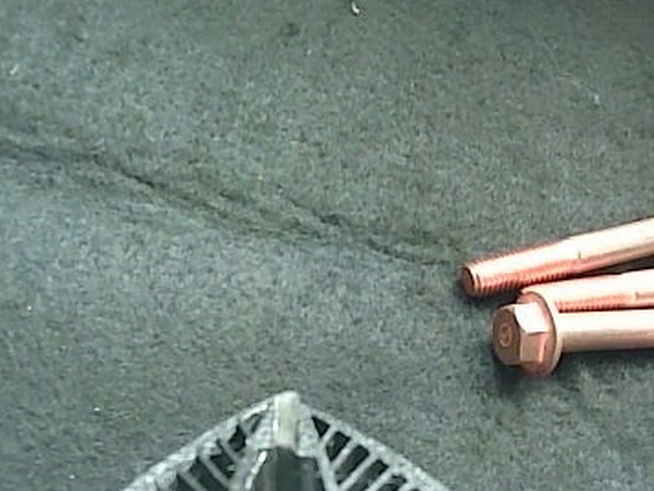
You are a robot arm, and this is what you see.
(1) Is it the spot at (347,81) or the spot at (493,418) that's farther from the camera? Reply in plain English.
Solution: The spot at (347,81), by depth.
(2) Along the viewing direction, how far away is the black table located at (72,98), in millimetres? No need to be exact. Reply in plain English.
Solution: Maybe 245 mm.
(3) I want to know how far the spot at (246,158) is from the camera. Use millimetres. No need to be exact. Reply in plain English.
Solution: The depth is 249 mm.
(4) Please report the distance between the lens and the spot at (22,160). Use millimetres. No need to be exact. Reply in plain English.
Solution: 232 mm.
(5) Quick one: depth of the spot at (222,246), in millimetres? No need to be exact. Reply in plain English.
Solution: It's about 235 mm away.
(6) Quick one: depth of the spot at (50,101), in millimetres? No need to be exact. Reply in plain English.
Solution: Close to 243 mm.
